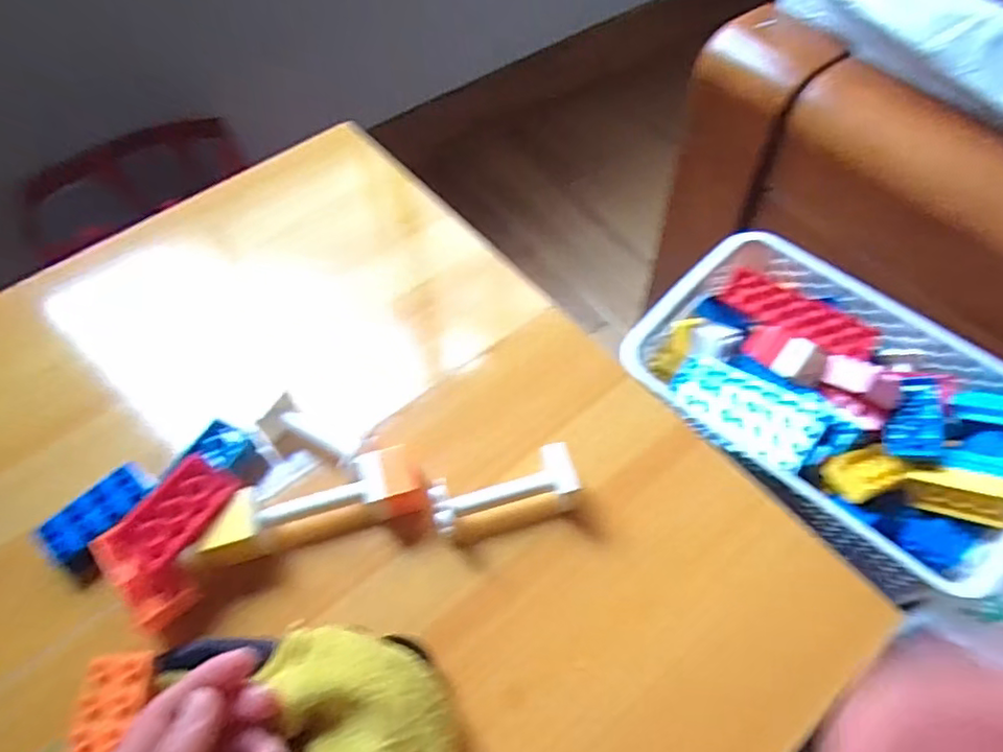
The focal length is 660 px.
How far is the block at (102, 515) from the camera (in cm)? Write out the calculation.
Endpoints: (135, 464), (49, 558)
Actual span ≈ 7.7 cm
Span in pixels = √((135 - 49)² + (558 - 464)²) = 127 px
Depth = focal length × actual span / span in pixels = 660 × 7.7 / 127 = 40.0 cm
